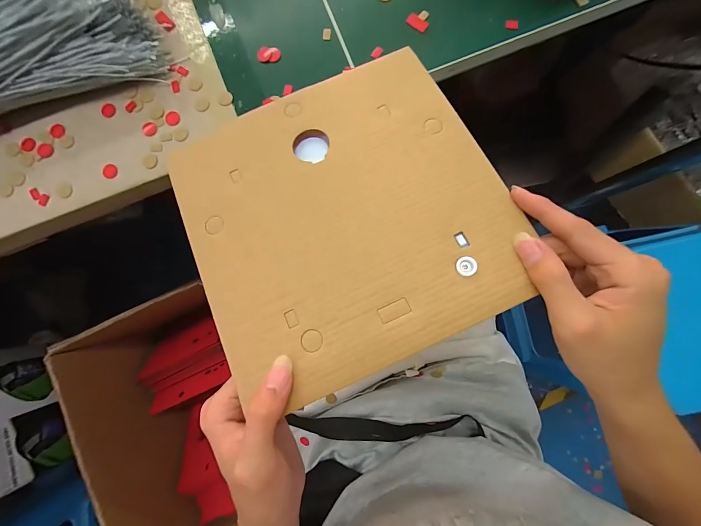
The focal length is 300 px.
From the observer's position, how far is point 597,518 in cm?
21.9

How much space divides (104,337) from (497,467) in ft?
2.50

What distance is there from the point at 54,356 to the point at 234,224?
61.3 cm

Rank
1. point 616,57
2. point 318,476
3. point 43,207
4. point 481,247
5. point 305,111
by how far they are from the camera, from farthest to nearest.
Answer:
point 616,57 > point 318,476 > point 43,207 > point 305,111 > point 481,247

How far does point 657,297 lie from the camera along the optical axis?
17.0 cm

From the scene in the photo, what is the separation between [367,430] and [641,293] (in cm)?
29.2

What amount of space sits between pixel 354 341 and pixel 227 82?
0.887ft

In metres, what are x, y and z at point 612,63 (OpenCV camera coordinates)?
(0.626, -0.476, 0.727)

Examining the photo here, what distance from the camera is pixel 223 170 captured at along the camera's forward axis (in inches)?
9.07

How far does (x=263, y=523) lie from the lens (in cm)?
17.6

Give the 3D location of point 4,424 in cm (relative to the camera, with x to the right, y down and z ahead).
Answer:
(-65.6, 30.6, 57.6)

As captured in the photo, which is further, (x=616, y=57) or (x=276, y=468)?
(x=616, y=57)

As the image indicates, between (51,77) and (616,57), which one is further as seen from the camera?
(616,57)

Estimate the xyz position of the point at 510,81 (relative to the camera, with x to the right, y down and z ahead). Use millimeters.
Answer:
(435, -491, 824)

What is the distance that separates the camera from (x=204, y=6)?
29.7 centimetres

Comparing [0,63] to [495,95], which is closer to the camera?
[0,63]

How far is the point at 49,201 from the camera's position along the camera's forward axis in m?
0.28

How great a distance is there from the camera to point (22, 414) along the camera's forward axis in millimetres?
607

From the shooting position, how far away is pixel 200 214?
22.2cm

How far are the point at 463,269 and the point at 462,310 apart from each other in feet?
0.09

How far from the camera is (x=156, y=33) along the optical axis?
0.948 ft

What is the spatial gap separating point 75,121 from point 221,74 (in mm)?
145

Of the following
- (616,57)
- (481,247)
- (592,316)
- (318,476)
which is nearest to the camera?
(592,316)
